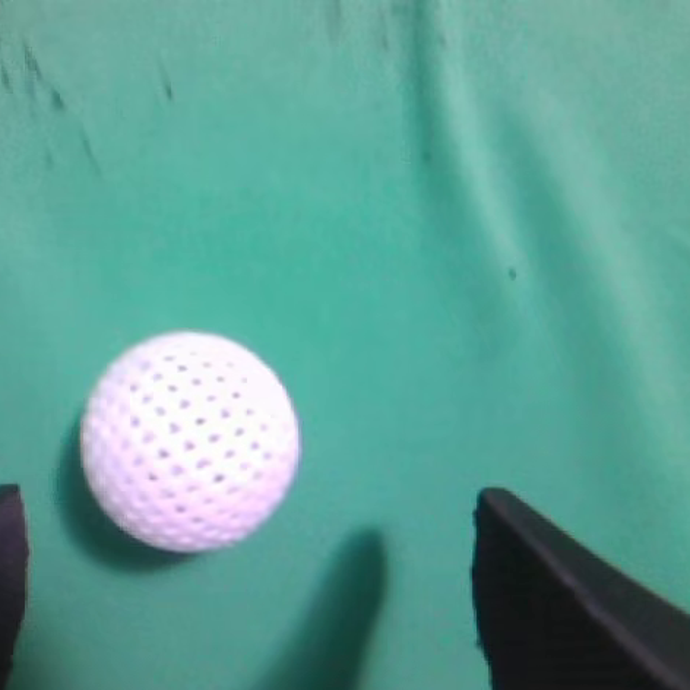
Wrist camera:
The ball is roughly 42 mm across.
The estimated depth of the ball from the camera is 130 mm.
